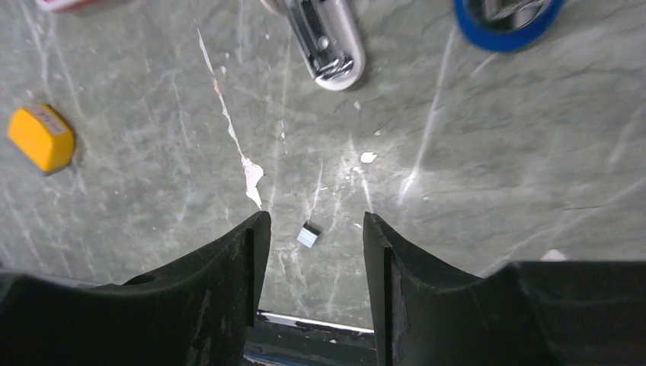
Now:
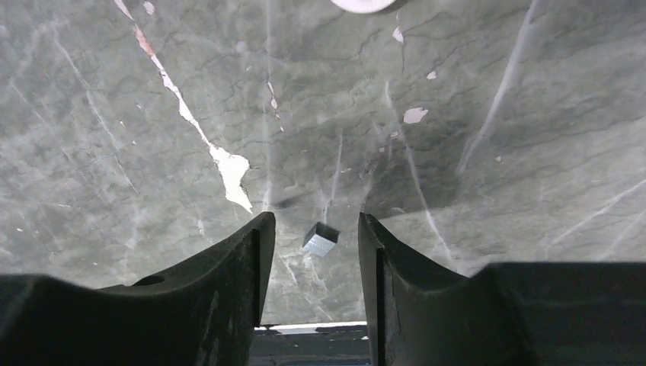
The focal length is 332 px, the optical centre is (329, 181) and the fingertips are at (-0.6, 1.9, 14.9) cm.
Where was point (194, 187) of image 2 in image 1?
[228, 182]
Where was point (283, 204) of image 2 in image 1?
[282, 206]
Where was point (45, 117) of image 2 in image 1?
[153, 121]
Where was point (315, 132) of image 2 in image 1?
[305, 158]
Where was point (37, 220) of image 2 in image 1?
[128, 187]
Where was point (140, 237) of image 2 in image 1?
[187, 213]
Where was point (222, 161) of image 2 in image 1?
[247, 167]
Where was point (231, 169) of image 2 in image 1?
[252, 174]
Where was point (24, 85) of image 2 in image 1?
[149, 100]
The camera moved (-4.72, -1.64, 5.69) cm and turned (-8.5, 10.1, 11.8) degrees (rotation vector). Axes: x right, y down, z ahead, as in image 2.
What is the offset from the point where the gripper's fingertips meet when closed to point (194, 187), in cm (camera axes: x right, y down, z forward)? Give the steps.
In image 1: (228, 182)
Lens distortion: small
With the camera's turn undone = (228, 182) rotated by (8.5, -10.1, -11.8) degrees = (156, 160)
Parallax in x = 156 - 194 = -38 px
Pixels from centre = 156 - 329 = -173 px
Depth = (focal length * move right - pixels from centre * move ahead) / parallax = (332 * (-4.72) - (-173) * 5.69) / (-38) = (-1567.04 - (-984.37)) / (-38) = -582.67 / (-38) = 15.3 cm
Right of the camera = (x - centre x) * depth / focal length = (194 - 329) * 15.3 / 332 = -6.2 cm
Down from the camera = (y - centre y) * depth / focal length = (187 - 181) * 15.3 / 332 = 0.3 cm
From the fingertips = (right, down, depth) - fingertips = (-6.2, 0.3, 15.3) - (-0.6, 1.9, 14.9) = (-5.6, -1.6, 0.4) cm
Is that point where the fingertips would close? no
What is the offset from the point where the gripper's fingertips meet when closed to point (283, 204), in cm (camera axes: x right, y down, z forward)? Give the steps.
In image 1: (282, 206)
Lens distortion: small
With the camera's turn undone = (282, 206) rotated by (8.5, -10.1, -11.8) degrees = (222, 173)
Parallax in x = 222 - 283 = -61 px
Pixels from centre = 222 - 329 = -107 px
Depth = (focal length * move right - pixels from centre * move ahead) / parallax = (332 * (-4.72) - (-107) * 5.69) / (-61) = (-1567.04 - (-608.83)) / (-61) = -958.21 / (-61) = 15.7 cm
Right of the camera = (x - centre x) * depth / focal length = (283 - 329) * 15.7 / 332 = -2.2 cm
Down from the camera = (y - centre y) * depth / focal length = (204 - 181) * 15.7 / 332 = 1.1 cm
From the fingertips = (right, down, depth) - fingertips = (-2.2, 1.1, 15.7) - (-0.6, 1.9, 14.9) = (-1.6, -0.8, 0.8) cm
Is that point where the fingertips would close? maybe
